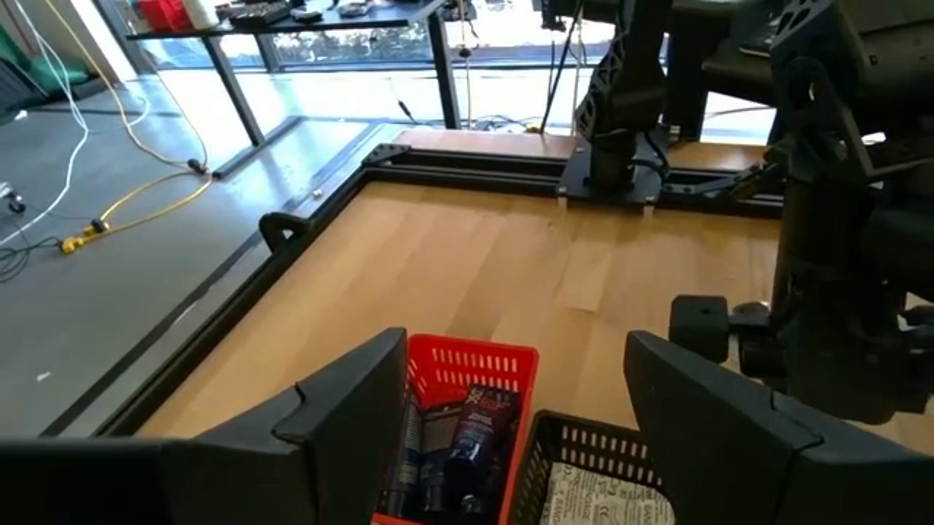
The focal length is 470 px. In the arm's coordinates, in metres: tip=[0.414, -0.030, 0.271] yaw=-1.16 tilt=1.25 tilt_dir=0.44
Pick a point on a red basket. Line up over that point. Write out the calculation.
Red basket: at (466, 423)
Going straight down, the gripper lands: below the picture
Error right in the picture ≈ -0.036 m
Error up in the picture ≈ 0.130 m
Picture right, in the arm's axes = (cos(yaw), sin(yaw)) = (cos(-1.16), sin(-1.16)) = (0.399, -0.917)
Picture up, in the arm's axes = (-sin(yaw), cos(yaw)) = (0.917, 0.399)
Move = error right * picture right + error up * picture up = -0.036 * (0.399, -0.917) + 0.130 * (0.917, 0.399) = (0.105, 0.085) m
Target = tip + move = (0.414, -0.030) + (0.105, 0.085) = (0.519, 0.055) m
Distance to move = sqrt(0.105^2 + 0.085^2) = 0.135 m
Lined up before the move (within 0.02 m)? 0.135 >= 0.02, so no
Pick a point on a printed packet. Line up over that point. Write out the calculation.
Printed packet: at (606, 493)
Going straight down, the gripper lands: below the picture
Error right in the picture ≈ 0.062 m
Error up in the picture ≈ 0.090 m
Picture right, in the arm's axes = (cos(yaw), sin(yaw)) = (cos(-1.16), sin(-1.16)) = (0.399, -0.917)
Picture up, in the arm's axes = (-sin(yaw), cos(yaw)) = (0.917, 0.399)
Move = error right * picture right + error up * picture up = 0.062 * (0.399, -0.917) + 0.090 * (0.917, 0.399) = (0.107, -0.021) m
Target = tip + move = (0.414, -0.030) + (0.107, -0.021) = (0.521, -0.051) m
Distance to move = sqrt(0.107^2 + (-0.021)^2) = 0.109 m
Lined up before the move (within 0.02 m)? 0.109 >= 0.02, so no
